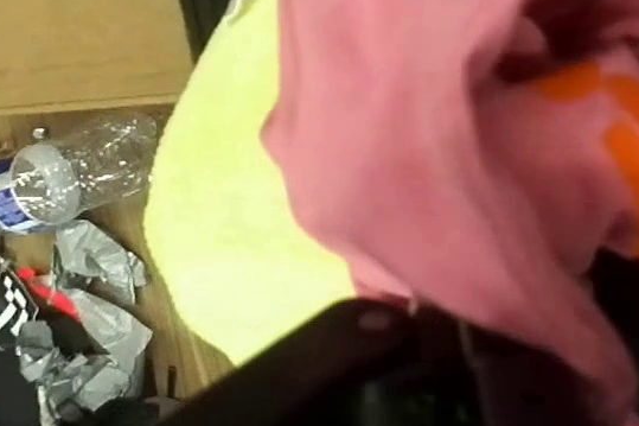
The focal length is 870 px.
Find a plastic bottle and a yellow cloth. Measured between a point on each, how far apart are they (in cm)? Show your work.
Plastic bottle: at (66, 176), depth ≈ 67.6 cm
Yellow cloth: at (251, 277), depth ≈ 22.1 cm
Difference across the image ≈ 20.5 cm
Depth difference = 67.6 - 22.1 = 45.5 cm
Straight-line distance = √(difference across the image² + depth difference²) = √(20.5² + 45.5²) = 49.9 cm
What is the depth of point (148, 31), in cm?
32.3
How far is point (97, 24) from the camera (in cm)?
33.0
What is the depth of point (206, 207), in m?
0.218
